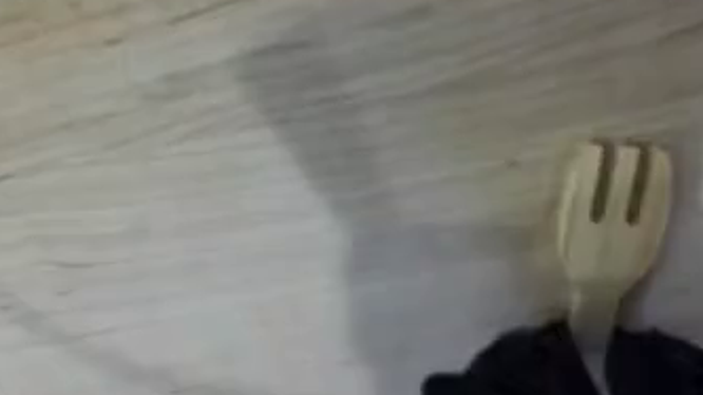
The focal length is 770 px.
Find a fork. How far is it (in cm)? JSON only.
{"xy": [609, 237], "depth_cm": 20.0}
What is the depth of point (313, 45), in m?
0.170
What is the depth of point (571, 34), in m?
0.169
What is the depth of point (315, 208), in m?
0.189
